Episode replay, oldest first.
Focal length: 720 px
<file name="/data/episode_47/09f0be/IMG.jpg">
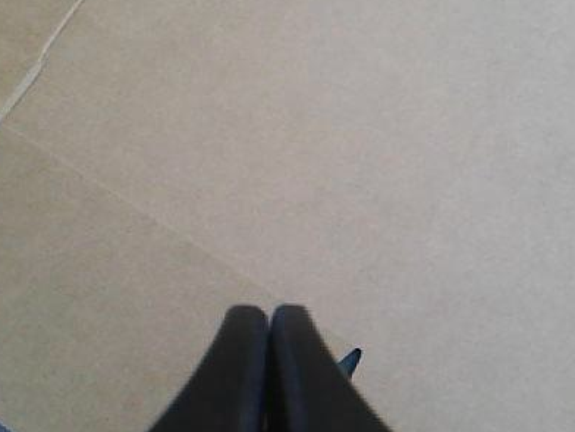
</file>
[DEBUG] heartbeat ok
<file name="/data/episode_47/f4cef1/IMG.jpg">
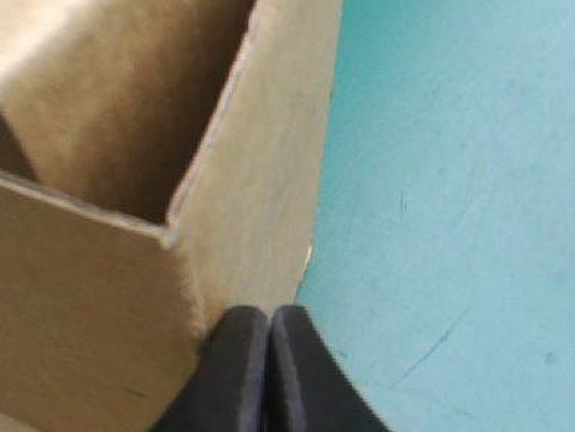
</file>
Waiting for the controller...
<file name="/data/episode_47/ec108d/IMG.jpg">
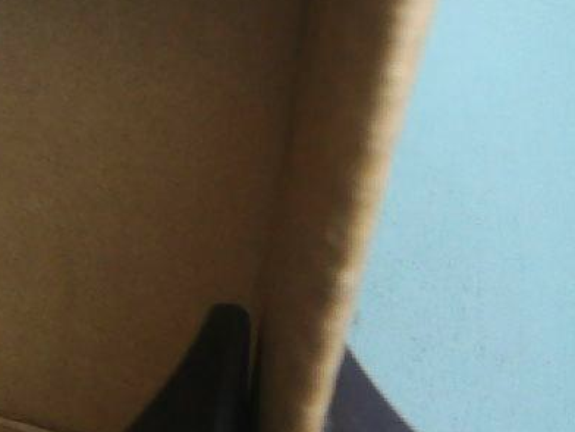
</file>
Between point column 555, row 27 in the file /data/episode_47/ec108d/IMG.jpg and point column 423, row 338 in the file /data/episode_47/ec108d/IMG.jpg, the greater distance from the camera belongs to point column 555, row 27 in the file /data/episode_47/ec108d/IMG.jpg.
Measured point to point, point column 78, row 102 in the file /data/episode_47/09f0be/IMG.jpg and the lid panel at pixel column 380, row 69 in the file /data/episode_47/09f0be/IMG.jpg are 13 cm apart.
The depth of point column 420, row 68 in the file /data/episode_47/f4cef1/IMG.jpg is 32 cm.
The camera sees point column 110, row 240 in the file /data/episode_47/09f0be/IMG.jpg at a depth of 30 cm.
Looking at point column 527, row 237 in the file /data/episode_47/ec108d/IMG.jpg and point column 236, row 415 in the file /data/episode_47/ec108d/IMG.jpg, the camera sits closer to point column 236, row 415 in the file /data/episode_47/ec108d/IMG.jpg.
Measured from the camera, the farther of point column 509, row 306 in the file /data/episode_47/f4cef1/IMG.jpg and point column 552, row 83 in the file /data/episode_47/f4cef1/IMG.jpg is point column 552, row 83 in the file /data/episode_47/f4cef1/IMG.jpg.
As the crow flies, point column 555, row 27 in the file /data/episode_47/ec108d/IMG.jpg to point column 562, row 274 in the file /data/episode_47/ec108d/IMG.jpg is 21 cm.
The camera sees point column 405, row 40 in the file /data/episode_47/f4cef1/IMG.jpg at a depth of 33 cm.
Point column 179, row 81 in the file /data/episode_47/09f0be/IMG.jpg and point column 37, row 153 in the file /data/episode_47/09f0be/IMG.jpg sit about 7 cm from each other.
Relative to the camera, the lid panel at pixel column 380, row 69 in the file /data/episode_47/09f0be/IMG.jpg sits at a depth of 31 cm.
